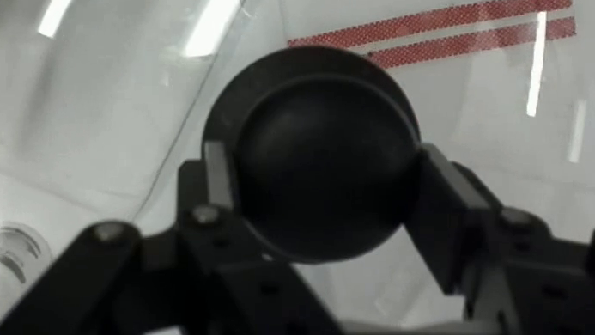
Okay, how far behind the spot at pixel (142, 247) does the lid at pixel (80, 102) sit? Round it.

The gap is 8 inches.

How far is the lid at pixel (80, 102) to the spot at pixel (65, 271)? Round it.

Around 9 inches, point to point.

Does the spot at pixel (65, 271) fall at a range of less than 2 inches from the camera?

no

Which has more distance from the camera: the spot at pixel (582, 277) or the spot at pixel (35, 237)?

The spot at pixel (35, 237) is the farther one.

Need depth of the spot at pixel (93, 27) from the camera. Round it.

Roughly 12 inches from the viewpoint.

